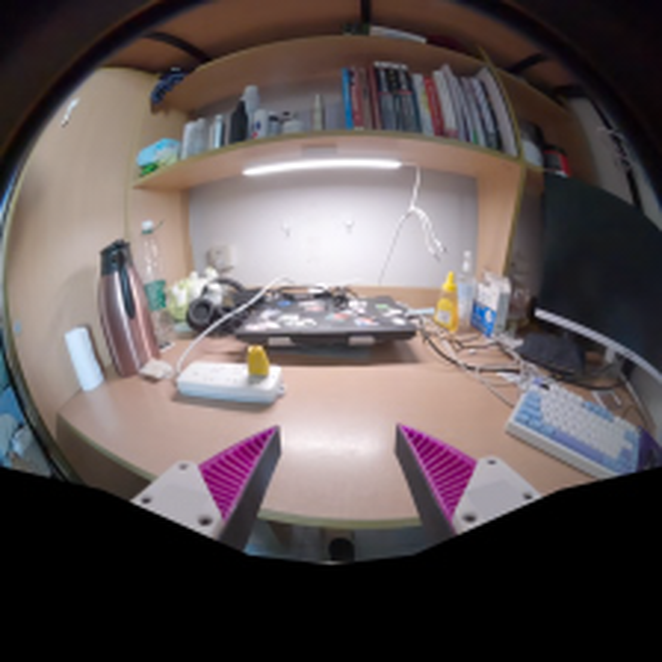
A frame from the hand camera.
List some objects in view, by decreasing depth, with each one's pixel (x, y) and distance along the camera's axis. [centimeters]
1. clear plastic bottle: [465, 282], 60.2 cm
2. yellow glue bottle: [447, 302], 58.8 cm
3. black laptop with stickers: [285, 320], 53.6 cm
4. clear plastic bottle: [152, 273], 52.0 cm
5. rose gold thermos: [122, 305], 38.9 cm
6. yellow plug adapter: [258, 364], 38.0 cm
7. white power strip: [234, 382], 37.4 cm

